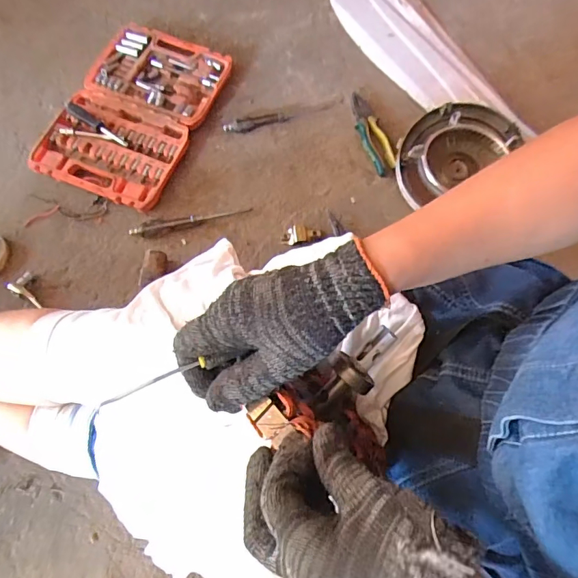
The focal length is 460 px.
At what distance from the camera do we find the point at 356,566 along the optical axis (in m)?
0.226

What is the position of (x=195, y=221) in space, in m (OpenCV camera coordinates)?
(-0.162, -0.117, 0.792)

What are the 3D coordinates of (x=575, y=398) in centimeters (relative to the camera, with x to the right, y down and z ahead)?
(11.9, 4.6, 18.9)

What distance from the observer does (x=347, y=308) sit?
11.24 inches

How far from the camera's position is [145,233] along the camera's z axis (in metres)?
0.779

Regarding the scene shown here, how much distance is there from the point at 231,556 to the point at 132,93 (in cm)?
79.9

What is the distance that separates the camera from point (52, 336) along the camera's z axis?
49.6 centimetres

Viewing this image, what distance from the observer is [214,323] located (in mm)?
296

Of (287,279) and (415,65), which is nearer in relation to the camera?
(287,279)

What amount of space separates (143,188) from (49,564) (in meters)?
0.589

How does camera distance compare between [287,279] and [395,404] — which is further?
[395,404]

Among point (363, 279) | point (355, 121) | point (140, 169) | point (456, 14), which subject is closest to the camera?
point (363, 279)

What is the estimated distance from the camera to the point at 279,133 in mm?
877

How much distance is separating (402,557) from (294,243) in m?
0.621

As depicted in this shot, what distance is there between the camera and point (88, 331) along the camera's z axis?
474 mm

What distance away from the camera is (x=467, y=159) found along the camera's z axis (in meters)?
0.835

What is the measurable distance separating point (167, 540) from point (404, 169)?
684 millimetres

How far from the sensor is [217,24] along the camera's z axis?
0.937 meters

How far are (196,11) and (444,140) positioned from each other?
572 mm

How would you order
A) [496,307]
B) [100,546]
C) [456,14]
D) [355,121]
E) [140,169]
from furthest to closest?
[456,14]
[355,121]
[140,169]
[100,546]
[496,307]

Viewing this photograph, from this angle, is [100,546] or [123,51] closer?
[100,546]

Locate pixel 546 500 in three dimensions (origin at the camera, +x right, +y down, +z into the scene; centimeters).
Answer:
(12.2, 10.0, 21.6)

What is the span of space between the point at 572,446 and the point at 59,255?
780mm
